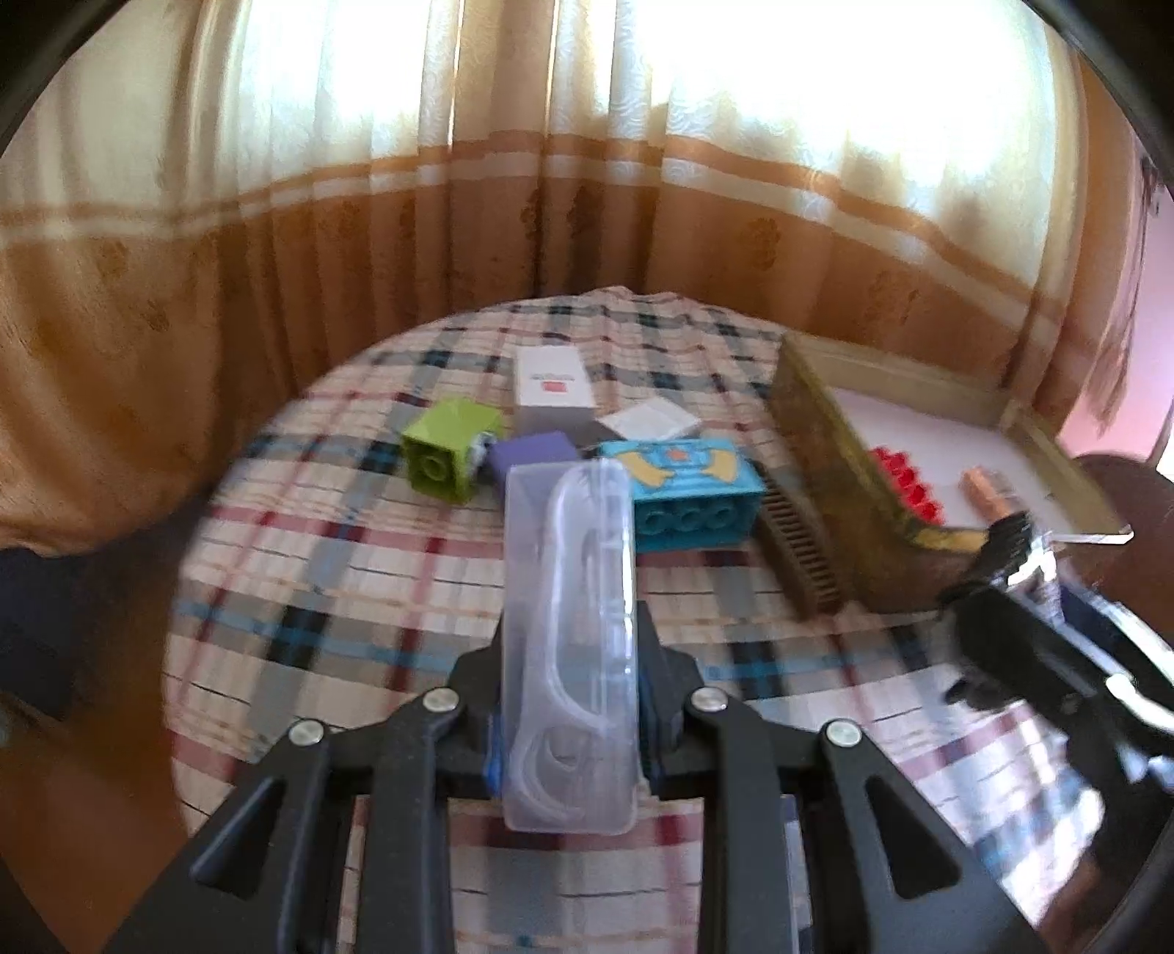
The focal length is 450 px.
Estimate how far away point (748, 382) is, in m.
0.319
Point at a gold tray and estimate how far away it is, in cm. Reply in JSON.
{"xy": [899, 561], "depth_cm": 14.9}
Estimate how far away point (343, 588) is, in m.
0.152
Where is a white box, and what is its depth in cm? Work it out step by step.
Location: (552, 385)
Endpoints: (514, 391), (593, 393)
Size in pixels = sqrt((593 - 514)^2 + (393 - 391)^2) = 79 px
True size: about 4.1 cm
Distance from the camera = focal length * true size / size in pixels = 450 * 4.1 / 79 = 23.4 cm
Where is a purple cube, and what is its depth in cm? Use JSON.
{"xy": [536, 448], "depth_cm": 20.3}
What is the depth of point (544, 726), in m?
0.073
